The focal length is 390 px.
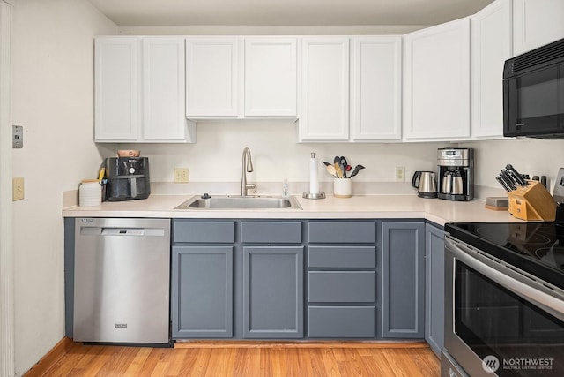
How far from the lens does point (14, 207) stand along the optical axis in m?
1.90

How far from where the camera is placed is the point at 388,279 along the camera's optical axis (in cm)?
235

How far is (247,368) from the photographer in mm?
2178

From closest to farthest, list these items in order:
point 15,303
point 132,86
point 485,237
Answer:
point 485,237
point 15,303
point 132,86

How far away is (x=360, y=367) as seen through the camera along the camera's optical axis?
2180mm

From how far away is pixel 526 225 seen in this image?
71.0 inches

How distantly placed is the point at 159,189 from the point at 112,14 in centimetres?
132

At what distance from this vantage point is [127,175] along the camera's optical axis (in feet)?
8.79

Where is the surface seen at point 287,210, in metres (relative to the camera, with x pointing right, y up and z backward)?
(0.03, -0.13, -2.36)

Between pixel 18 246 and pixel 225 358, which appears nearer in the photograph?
pixel 18 246

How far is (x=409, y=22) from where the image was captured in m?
2.97

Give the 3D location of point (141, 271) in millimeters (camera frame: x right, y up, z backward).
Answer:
(-843, -497, -2328)

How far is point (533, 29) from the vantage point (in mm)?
1852

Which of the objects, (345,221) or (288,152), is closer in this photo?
(345,221)

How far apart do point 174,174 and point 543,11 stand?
2532 mm

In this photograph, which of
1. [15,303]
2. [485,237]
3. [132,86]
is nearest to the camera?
[485,237]

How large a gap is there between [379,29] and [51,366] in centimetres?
316

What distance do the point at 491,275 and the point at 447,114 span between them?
140cm

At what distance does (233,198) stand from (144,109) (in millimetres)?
896

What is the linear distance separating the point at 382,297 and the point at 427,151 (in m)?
1.32

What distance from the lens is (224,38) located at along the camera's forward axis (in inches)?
106

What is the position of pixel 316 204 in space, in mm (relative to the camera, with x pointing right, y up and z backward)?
(236, -107, -2629)

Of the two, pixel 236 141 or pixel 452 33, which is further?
pixel 236 141
